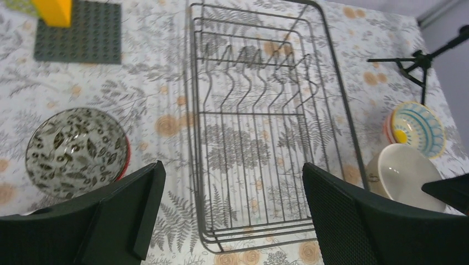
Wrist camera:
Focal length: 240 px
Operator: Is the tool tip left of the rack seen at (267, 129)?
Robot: yes
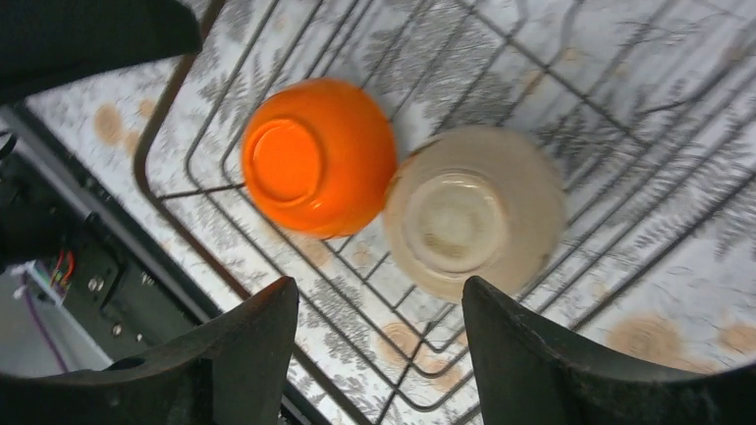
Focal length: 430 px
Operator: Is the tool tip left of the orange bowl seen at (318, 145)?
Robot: no
